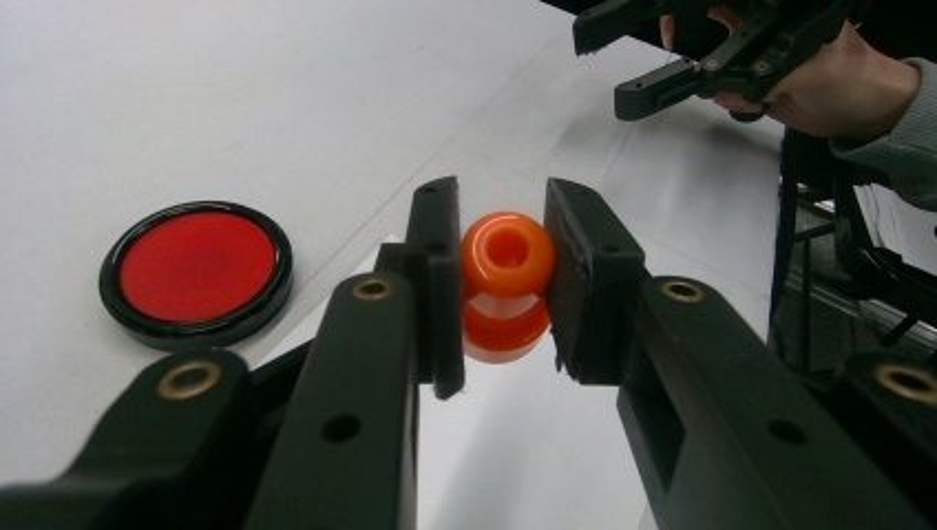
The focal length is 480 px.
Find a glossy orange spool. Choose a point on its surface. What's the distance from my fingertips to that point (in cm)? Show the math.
Where the fingertips would meet: at (489, 244), depth: about 10.8 cm
Glossy orange spool: at (509, 259), depth: about 10.4 cm
Ahead = object depth - fingertip depth = 10.4 - 10.8 = -0.4 cm
Right of the fingertips: about 0.4 cm
Down from the fingertips: about 0.3 cm
Distance = sqrt(ahead^2 + right^2 + down^2) = sqrt((-0.4)^2 + 0.4^2 + 0.3^2) = 0.6 cm
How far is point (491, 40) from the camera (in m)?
0.38
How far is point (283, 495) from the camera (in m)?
0.04
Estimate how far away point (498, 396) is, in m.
0.19
